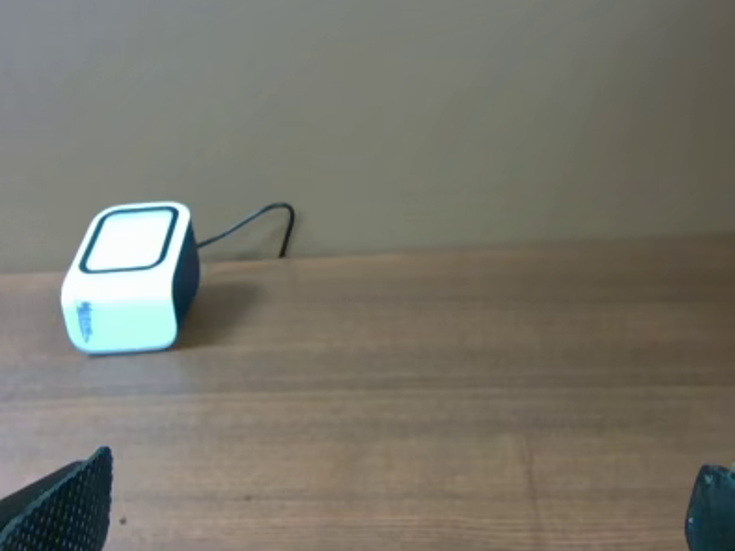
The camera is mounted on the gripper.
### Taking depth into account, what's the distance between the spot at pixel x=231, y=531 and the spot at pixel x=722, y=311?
Somewhere around 40.4 cm.

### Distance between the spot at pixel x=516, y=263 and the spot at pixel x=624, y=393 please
Best guess: 21.2 cm.

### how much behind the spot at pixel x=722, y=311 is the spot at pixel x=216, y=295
Roughly 10.8 cm.

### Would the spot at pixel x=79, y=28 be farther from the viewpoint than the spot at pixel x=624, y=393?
yep

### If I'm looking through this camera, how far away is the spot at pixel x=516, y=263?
The camera is 58.5 cm from the spot at pixel x=516, y=263.

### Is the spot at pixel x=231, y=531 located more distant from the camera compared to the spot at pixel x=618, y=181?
nope

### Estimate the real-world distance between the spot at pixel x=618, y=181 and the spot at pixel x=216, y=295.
Around 41.0 cm, point to point.

